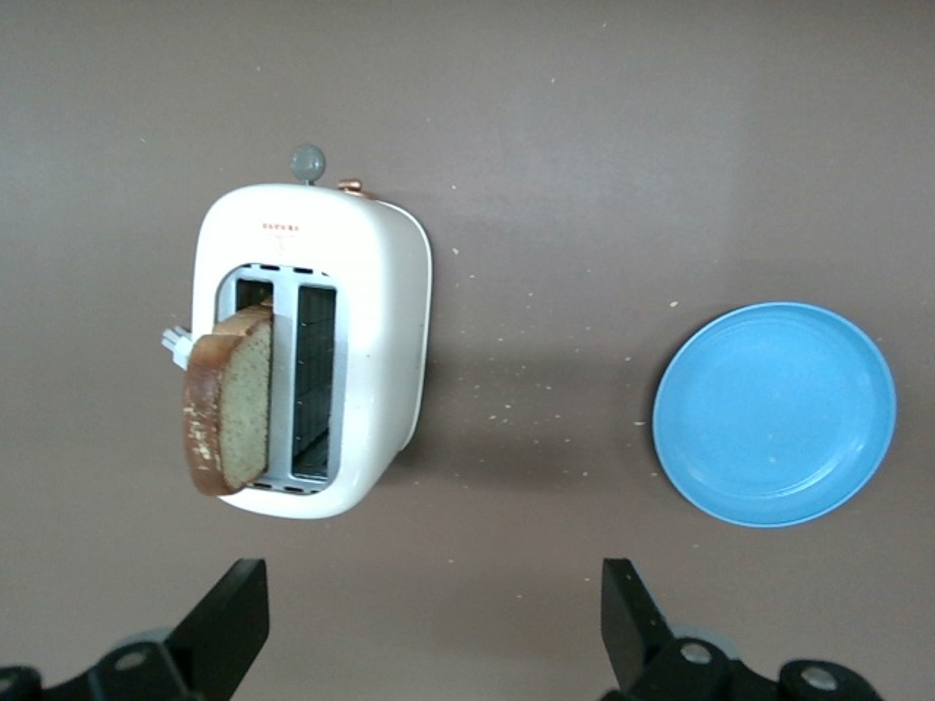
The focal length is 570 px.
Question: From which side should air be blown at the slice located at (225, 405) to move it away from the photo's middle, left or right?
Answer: Right

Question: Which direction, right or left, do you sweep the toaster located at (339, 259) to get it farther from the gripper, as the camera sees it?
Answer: Left

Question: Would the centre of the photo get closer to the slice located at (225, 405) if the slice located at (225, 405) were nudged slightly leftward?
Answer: No

